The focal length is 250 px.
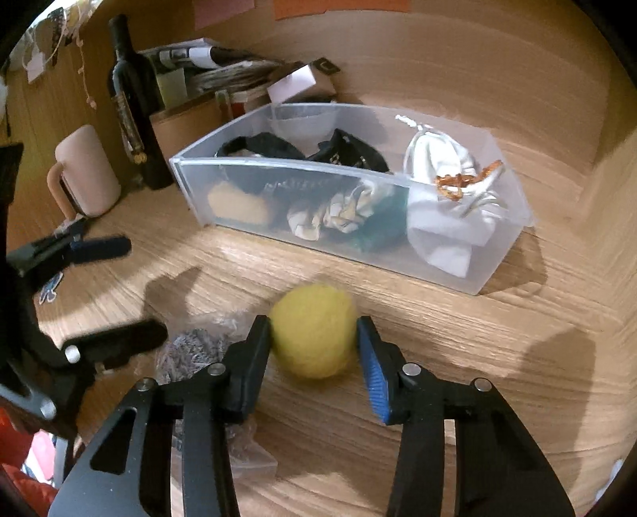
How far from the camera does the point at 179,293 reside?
17.2cm

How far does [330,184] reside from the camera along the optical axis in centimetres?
13.0

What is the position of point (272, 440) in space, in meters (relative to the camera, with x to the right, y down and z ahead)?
(-0.020, 0.092, 0.102)

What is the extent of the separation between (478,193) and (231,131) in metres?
0.223

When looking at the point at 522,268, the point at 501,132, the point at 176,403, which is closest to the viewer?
the point at 176,403

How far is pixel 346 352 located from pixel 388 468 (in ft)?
0.224

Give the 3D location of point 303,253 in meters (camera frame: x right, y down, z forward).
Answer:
(-0.007, -0.007, 0.187)

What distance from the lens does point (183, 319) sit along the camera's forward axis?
0.512 ft

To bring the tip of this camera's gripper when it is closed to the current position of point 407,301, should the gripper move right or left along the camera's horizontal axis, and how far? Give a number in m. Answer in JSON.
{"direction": "right", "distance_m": 0.061}

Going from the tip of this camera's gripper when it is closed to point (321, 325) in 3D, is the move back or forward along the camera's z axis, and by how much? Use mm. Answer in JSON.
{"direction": "back", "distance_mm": 21}

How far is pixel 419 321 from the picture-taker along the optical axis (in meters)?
0.139

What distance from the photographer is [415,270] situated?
6.07 inches

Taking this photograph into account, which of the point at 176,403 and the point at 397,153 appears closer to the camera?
the point at 176,403

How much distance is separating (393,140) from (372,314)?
0.621 feet

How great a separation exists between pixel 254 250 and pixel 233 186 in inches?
2.16

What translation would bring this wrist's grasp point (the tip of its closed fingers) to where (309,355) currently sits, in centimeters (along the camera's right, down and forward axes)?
(-0.2, 0.5, -2.5)

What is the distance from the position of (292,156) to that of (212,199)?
7.5cm

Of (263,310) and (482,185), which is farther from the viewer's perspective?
(263,310)

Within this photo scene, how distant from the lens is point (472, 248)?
118 mm

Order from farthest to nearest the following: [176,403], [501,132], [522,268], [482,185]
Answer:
[501,132]
[522,268]
[482,185]
[176,403]

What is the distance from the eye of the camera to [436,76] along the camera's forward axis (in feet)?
0.729

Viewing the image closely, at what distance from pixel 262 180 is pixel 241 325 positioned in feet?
0.307

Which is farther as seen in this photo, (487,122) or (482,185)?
(487,122)

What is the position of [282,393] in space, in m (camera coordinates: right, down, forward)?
(-0.016, 0.071, 0.120)

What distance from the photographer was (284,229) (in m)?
0.182

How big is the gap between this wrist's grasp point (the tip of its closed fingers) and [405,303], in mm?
63

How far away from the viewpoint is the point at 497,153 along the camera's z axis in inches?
5.59
